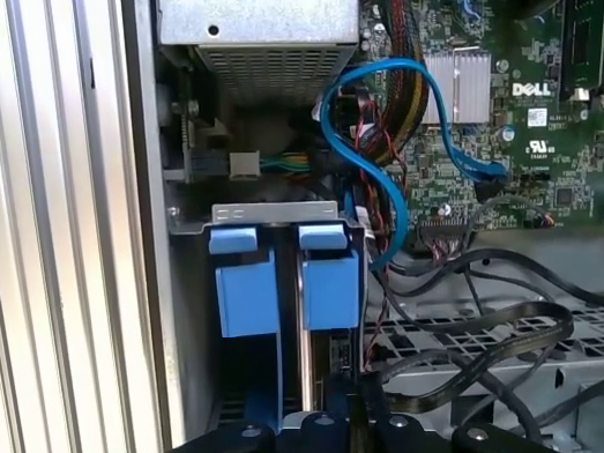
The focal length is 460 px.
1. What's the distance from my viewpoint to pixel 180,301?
16.3 centimetres, roughly.
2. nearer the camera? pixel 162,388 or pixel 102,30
That would be pixel 162,388.
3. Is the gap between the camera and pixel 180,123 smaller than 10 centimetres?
no
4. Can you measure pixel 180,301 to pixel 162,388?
It comes to 3.1 centimetres.
